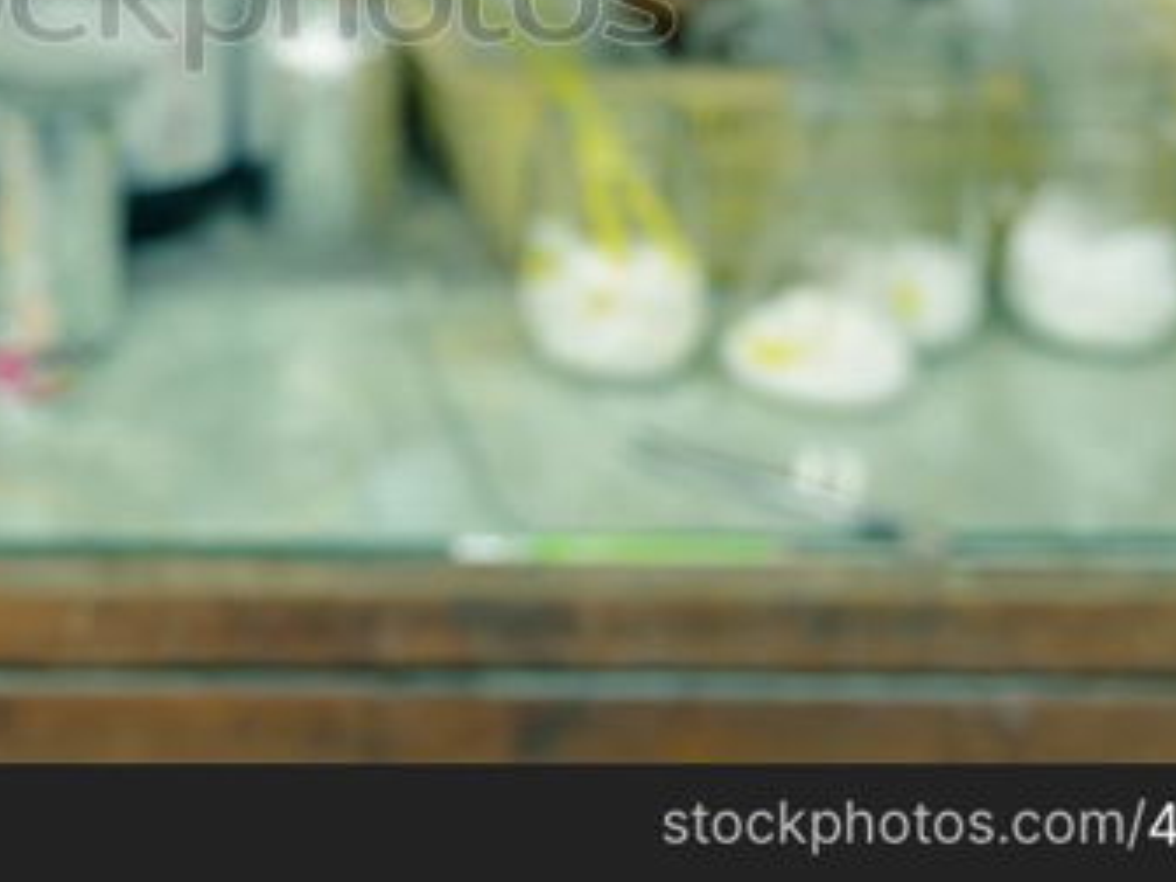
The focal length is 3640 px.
Estimate depth: the clear glass jar at pixel column 866, row 243. Round it. Around 1.5 m.
Between point column 768, row 586 and point column 862, row 103, what's closest to the camera? Point column 768, row 586.
What is the distance between point column 1104, row 481 and point column 862, row 103, measured point to point? Round it. Around 0.2 m.
I'm trying to figure out if point column 1104, row 481 or point column 442, row 8 is closer to the camera. Which? Point column 1104, row 481.
What's the length of the vector from point column 442, row 8 to point column 768, row 586? Round it. Around 0.4 m.
